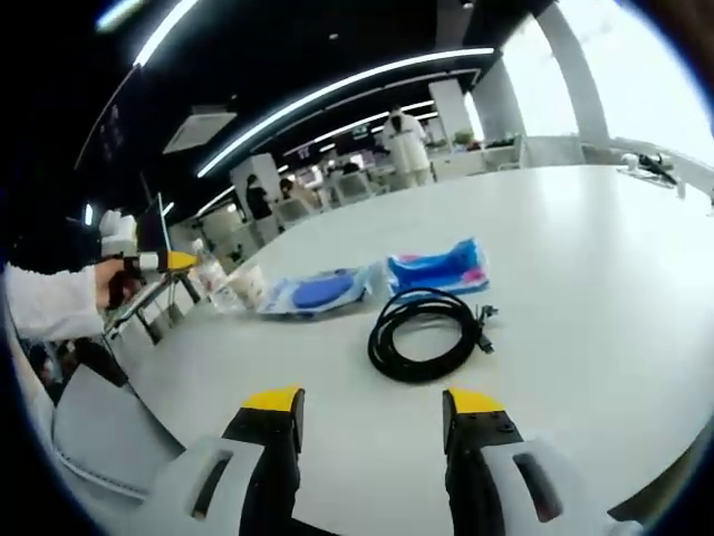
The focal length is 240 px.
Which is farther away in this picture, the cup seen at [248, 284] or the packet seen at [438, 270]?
cup
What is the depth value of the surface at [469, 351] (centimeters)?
18.2
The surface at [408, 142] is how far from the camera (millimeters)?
2343
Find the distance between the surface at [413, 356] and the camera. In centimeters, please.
21.2
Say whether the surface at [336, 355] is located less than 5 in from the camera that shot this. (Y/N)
N
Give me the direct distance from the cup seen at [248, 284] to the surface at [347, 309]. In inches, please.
7.8
